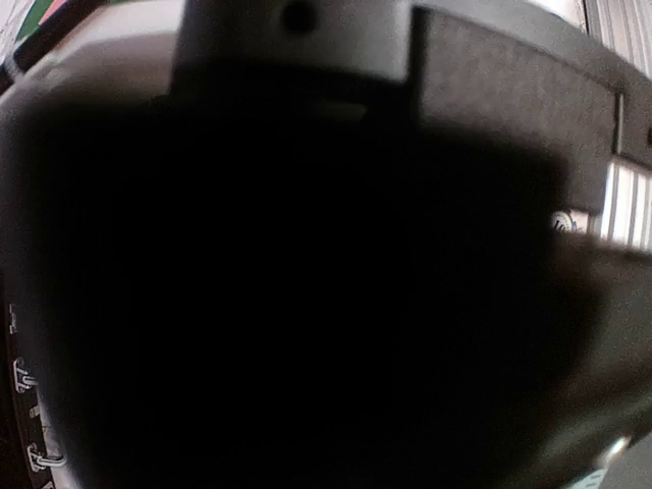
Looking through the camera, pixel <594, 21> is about 21.6 cm away.
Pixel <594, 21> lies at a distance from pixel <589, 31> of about 1.8 cm.
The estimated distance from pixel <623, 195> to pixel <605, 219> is 3.5 cm.
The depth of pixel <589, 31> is 21.7 cm.
